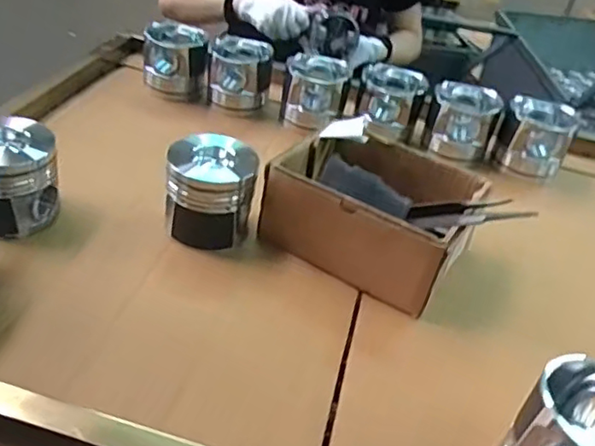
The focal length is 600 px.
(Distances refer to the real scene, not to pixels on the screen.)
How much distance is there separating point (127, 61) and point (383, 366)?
698mm

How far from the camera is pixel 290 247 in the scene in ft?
2.115

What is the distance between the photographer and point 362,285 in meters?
0.607

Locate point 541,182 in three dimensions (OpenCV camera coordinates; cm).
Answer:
(34.0, -5.5, 85.8)

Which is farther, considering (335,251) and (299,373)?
(335,251)

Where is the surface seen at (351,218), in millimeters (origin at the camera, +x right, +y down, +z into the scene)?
(50, -4, 571)

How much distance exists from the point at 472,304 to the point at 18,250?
45.0 cm

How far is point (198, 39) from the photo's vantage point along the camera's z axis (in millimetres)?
911

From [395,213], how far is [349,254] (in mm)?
60

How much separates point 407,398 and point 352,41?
2.614 feet

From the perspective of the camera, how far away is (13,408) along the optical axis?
40.6 centimetres

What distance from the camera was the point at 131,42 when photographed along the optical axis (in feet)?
3.401

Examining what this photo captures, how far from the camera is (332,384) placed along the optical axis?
513 mm

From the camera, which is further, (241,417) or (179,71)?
(179,71)

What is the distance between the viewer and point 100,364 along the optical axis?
1.655 ft

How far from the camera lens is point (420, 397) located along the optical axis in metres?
0.518

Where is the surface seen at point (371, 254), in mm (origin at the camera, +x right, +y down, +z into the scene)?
(70, 30, 572)

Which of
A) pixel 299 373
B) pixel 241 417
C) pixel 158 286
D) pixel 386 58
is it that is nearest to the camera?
pixel 241 417

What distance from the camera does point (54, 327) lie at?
20.01 inches

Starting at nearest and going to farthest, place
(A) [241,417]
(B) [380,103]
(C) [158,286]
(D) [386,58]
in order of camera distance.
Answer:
(A) [241,417], (C) [158,286], (B) [380,103], (D) [386,58]

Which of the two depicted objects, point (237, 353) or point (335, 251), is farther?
point (335, 251)

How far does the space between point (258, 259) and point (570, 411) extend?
324 mm

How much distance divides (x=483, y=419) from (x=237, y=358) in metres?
0.212
